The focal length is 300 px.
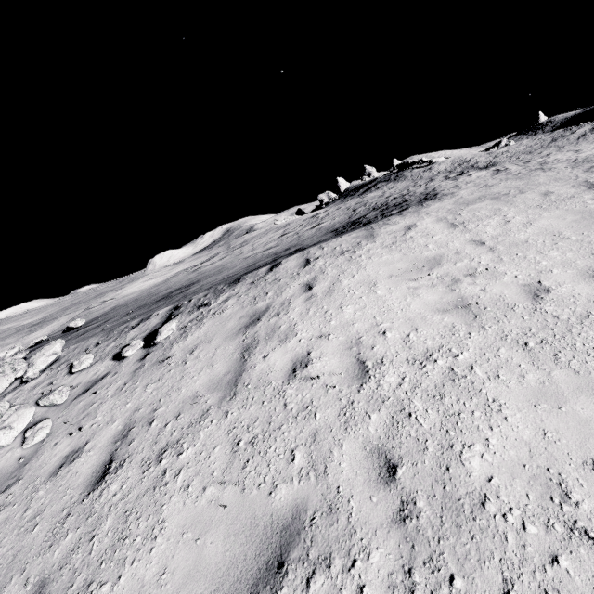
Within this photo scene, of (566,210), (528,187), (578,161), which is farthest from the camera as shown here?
(578,161)

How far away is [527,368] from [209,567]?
13.8 ft

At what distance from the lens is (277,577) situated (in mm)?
2693

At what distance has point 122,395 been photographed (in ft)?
19.3

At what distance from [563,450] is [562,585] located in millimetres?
1116

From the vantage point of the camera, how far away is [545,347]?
12.8 feet

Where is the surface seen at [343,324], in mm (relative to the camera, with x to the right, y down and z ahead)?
(846, 494, 5363)

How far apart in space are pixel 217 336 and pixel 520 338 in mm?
5385

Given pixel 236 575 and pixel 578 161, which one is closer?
pixel 236 575

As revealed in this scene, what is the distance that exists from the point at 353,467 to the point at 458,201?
10.2 m

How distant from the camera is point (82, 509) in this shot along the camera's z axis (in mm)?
4020

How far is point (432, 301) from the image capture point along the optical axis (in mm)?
5391

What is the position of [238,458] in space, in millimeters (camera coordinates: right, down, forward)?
(-760, 2088, 3828)

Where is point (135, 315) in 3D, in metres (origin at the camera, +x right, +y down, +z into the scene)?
(-5.92, 0.67, 10.92)

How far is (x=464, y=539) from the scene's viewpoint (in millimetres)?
2486

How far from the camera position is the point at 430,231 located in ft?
26.5

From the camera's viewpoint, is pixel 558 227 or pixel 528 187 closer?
pixel 558 227

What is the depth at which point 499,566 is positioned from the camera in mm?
2293

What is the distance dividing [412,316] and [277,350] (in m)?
2.44

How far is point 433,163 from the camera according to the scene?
108 feet

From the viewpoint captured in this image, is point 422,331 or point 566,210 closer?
point 422,331

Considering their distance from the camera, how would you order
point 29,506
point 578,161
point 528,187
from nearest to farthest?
point 29,506
point 528,187
point 578,161

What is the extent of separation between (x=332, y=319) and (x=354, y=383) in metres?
1.61
